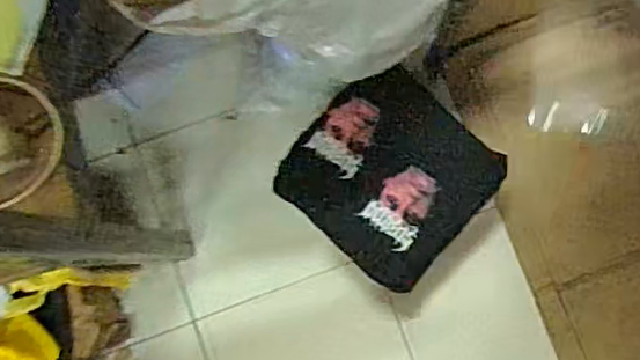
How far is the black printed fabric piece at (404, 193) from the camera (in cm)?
90.0
